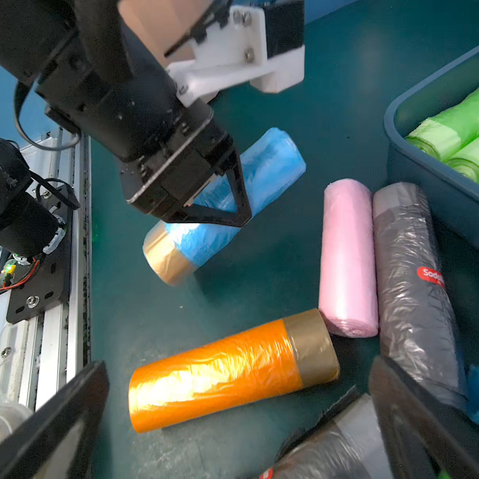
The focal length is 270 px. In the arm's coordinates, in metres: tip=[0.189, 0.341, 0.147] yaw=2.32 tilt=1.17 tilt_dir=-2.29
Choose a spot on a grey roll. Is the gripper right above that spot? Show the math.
Grey roll: at (412, 270)
Where the gripper would land: (274, 429)
Offset right in the image ≈ 0.112 m
Offset up in the image ≈ 0.083 m
Image right, in the arm's axes = (cos(yaw), sin(yaw)) = (cos(2.32), sin(2.32)) = (-0.681, 0.732)
Image up, in the arm's axes = (-sin(yaw), cos(yaw)) = (-0.732, -0.681)
Move = offset right × image right + offset up × image up = 0.112 × (-0.681, 0.732) + 0.083 × (-0.732, -0.681) = (-0.137, 0.025) m
New position = tip + move = (0.189, 0.341) + (-0.137, 0.025) = (0.052, 0.366) m
Length of the move = √((-0.137)² + 0.025²) = 0.139 m
Lined up (within 0.02 m)? 0.139 ≥ 0.02, so no
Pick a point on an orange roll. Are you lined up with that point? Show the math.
Orange roll: at (218, 373)
Where the gripper would land: (274, 429)
Offset right in the image ≈ -0.034 m
Offset up in the image ≈ 0.027 m
Image right, in the arm's axes = (cos(yaw), sin(yaw)) = (cos(2.32), sin(2.32)) = (-0.681, 0.732)
Image up, in the arm's axes = (-sin(yaw), cos(yaw)) = (-0.732, -0.681)
Move = offset right × image right + offset up × image up = -0.034 × (-0.681, 0.732) + 0.027 × (-0.732, -0.681) = (0.003, -0.043) m
New position = tip + move = (0.189, 0.341) + (0.003, -0.043) = (0.192, 0.298) m
Length of the move = √(0.003² + (-0.043)²) = 0.043 m
Lined up (within 0.02 m)? 0.043 ≥ 0.02, so no
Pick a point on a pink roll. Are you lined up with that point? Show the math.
Pink roll: at (348, 256)
Where the gripper would land: (274, 429)
Offset right in the image ≈ 0.075 m
Offset up in the image ≈ 0.104 m
Image right, in the arm's axes = (cos(yaw), sin(yaw)) = (cos(2.32), sin(2.32)) = (-0.681, 0.732)
Image up, in the arm's axes = (-sin(yaw), cos(yaw)) = (-0.732, -0.681)
Move = offset right × image right + offset up × image up = 0.075 × (-0.681, 0.732) + 0.104 × (-0.732, -0.681) = (-0.127, -0.016) m
New position = tip + move = (0.189, 0.341) + (-0.127, -0.016) = (0.062, 0.325) m
Length of the move = √((-0.127)² + (-0.016)²) = 0.128 m
Lined up (within 0.02 m)? 0.128 ≥ 0.02, so no
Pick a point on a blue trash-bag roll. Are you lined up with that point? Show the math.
Blue trash-bag roll: at (262, 166)
Where the gripper would land: (274, 429)
Offset right in the image ≈ 0.016 m (measured parallel to the ground, though from here the point appears left of the landing spot)
Offset up in the image ≈ 0.156 m
Image right, in the arm's axes = (cos(yaw), sin(yaw)) = (cos(2.32), sin(2.32)) = (-0.681, 0.732)
Image up, in the arm's axes = (-sin(yaw), cos(yaw)) = (-0.732, -0.681)
Move = offset right × image right + offset up × image up = 0.016 × (-0.681, 0.732) + 0.156 × (-0.732, -0.681) = (-0.125, -0.095) m
New position = tip + move = (0.189, 0.341) + (-0.125, -0.095) = (0.064, 0.246) m
Length of the move = √((-0.125)² + (-0.095)²) = 0.157 m
Lined up (within 0.02 m)? 0.157 ≥ 0.02, so no
